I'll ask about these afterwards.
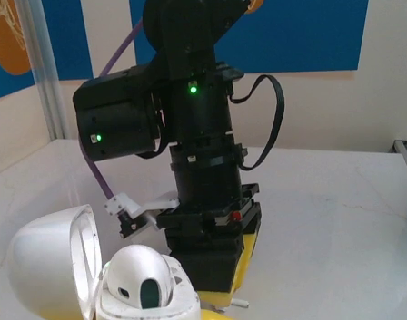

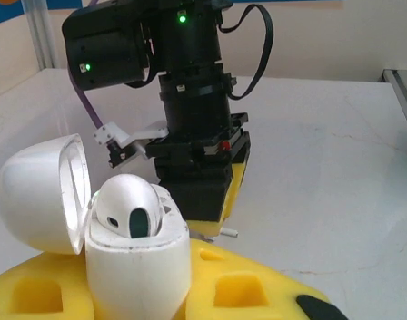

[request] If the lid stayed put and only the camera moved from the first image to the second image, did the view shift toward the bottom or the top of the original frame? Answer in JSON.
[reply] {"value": "the bottom"}
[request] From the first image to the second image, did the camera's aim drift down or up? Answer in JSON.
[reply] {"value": "down"}
